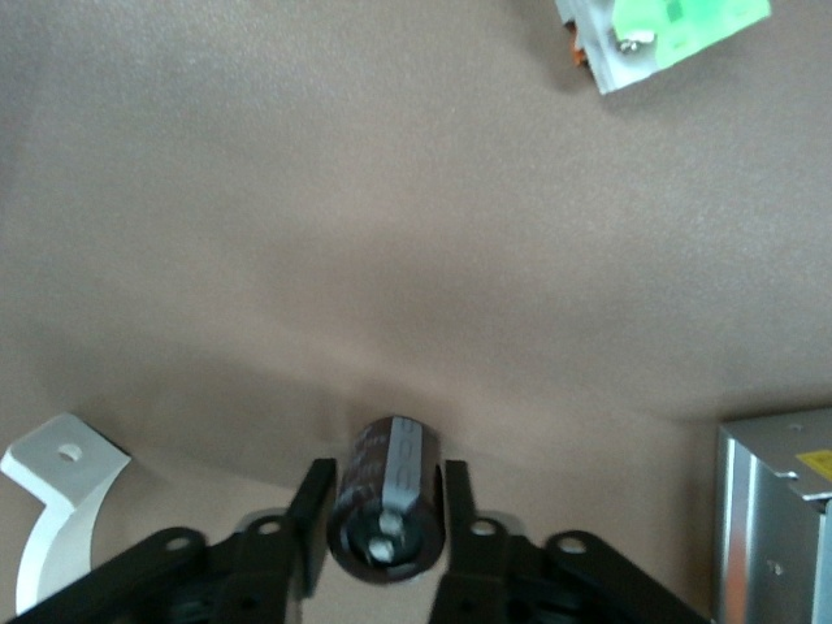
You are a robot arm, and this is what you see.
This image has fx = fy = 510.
From end to end, how long is the capacitor seen at (x=386, y=494) in cm? Round it.

5

For my lab report, what is the width of the capacitor seen at (x=386, y=494) in cm? Round it.

3

